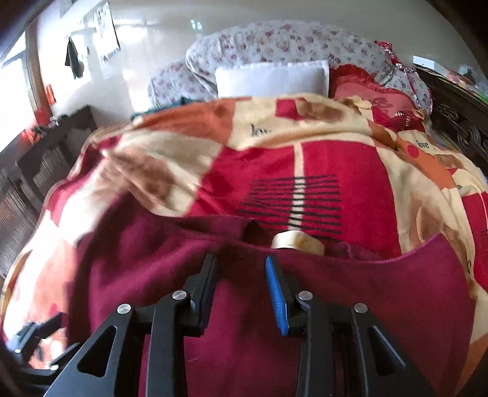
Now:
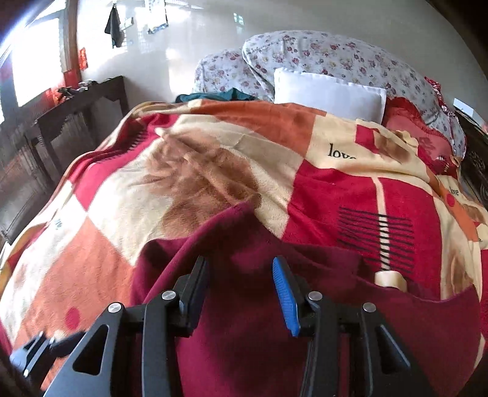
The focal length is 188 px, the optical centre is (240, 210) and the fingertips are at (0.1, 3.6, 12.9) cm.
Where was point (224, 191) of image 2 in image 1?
[143, 189]
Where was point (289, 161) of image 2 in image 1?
[207, 151]
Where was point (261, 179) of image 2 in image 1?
[176, 172]
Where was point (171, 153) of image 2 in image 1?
[111, 169]
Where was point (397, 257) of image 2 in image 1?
[315, 217]
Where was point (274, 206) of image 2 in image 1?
[184, 193]
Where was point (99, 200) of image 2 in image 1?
[65, 216]
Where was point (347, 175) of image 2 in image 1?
[266, 149]
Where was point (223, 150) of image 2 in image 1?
[148, 156]
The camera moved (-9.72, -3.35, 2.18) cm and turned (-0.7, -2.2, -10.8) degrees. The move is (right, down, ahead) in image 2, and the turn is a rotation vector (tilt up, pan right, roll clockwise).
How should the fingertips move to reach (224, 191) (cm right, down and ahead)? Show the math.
In image 1: (143, 189)
Lens distortion: too large to triangulate
Depth by eye ≈ 21.4 cm
Right of the camera = (x - centre x) · depth / focal length = (224 - 240) · 21.4 / 188 = -1.8 cm
Down from the camera = (y - centre y) · depth / focal length = (191 - 210) · 21.4 / 188 = -2.2 cm
Offset = (right, down, depth) - fingertips = (-1.8, -2.2, 21.4) - (0.1, 3.6, 12.9) = (-1.9, -5.8, 8.5) cm
If I closed now, would that point be between the fingertips? no
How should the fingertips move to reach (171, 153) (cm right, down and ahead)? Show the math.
In image 1: (111, 169)
Lens distortion: too large to triangulate
Depth by eye ≈ 25.5 cm
Right of the camera ≈ -10.2 cm
Down from the camera ≈ -8.4 cm
Offset = (right, down, depth) - fingertips = (-10.2, -8.4, 25.5) - (0.1, 3.6, 12.9) = (-10.3, -12.0, 12.6) cm
If I closed now, would that point be between the fingertips? no
